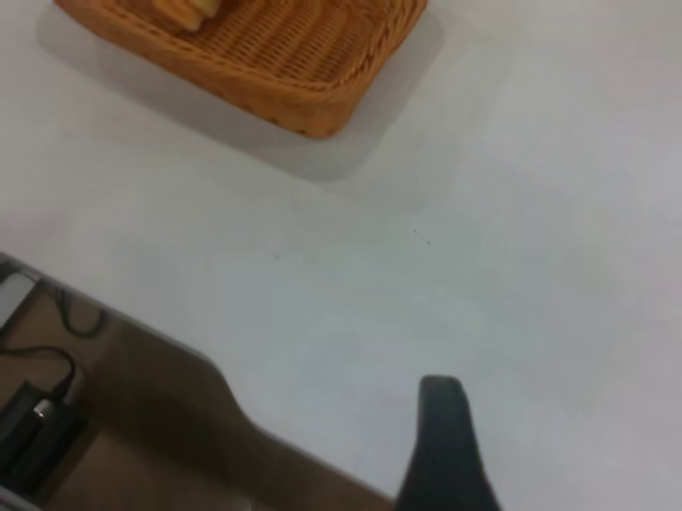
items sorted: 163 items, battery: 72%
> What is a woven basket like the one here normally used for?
It is normally used for holding or carrying things such as food.
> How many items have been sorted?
163 items
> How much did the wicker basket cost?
Can't tell from the photo.
> What's the z-distance of the basket near (308,95) from the camera in inches? Answer in a sentence.
Relative to the camera, the basket near (308,95) sits at a depth of 15.9 inches.
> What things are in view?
A woven brown basket with something light yellowish in it, a white tabletop, a dark gripper finger, and some black cables and dark equipment below the table.
